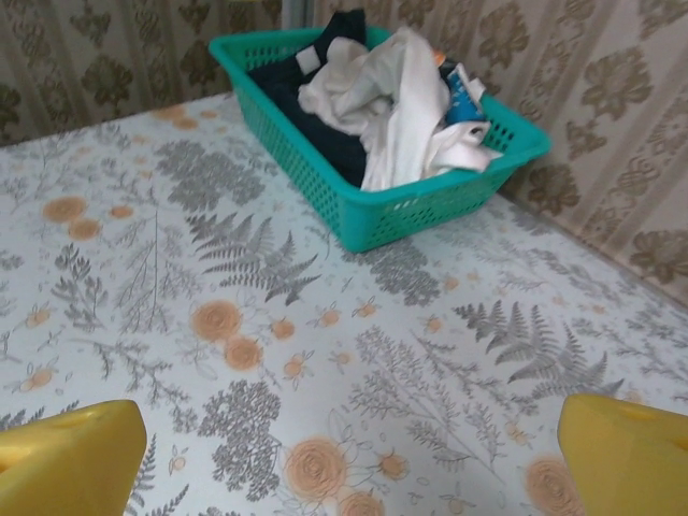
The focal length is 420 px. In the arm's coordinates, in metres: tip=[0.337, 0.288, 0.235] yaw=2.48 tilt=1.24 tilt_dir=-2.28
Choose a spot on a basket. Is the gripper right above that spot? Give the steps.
Basket: at (430, 204)
Where the gripper would land: below the picture
Error right in the picture ~ 0.103 m
Error up in the picture ~ 0.286 m
Picture right, in the arm's axes = (cos(yaw), sin(yaw)) = (cos(2.48), sin(2.48)) = (-0.789, 0.614)
Picture up, in the arm's axes = (-sin(yaw), cos(yaw)) = (-0.614, -0.789)
Move = error right * picture right + error up * picture up = 0.103 * (-0.789, 0.614) + 0.286 * (-0.614, -0.789) = (-0.257, -0.162) m
Goal = tip + move = (0.337, 0.288) + (-0.257, -0.162) = (0.080, 0.126) m
Distance to move = sqrt((-0.257)**2 + (-0.162)**2) = 0.304 m
Lined up (within 0.02 m)? 0.304 >= 0.02, so no
